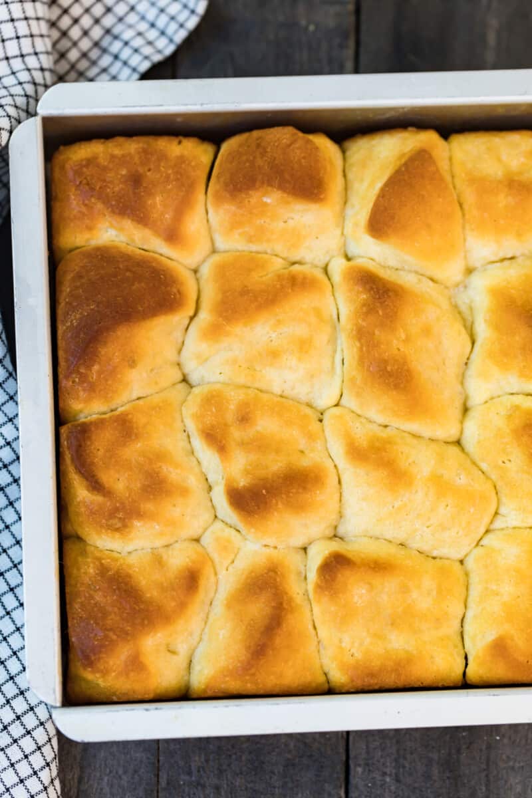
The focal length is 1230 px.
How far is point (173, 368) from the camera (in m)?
0.487
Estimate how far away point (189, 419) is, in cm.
48.1
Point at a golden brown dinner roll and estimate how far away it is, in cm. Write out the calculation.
Pixel: (119, 326)
Endpoints: (87, 415), (143, 252)
Apparent size = sqrt((143 - 87)^2 + (415 - 252)^2) = 172 px
True size ≈ 6.7 cm
Distance = focal length * true size / apparent size = 1230 * 6.7 / 172 = 47.9 cm
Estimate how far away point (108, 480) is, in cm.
47.1
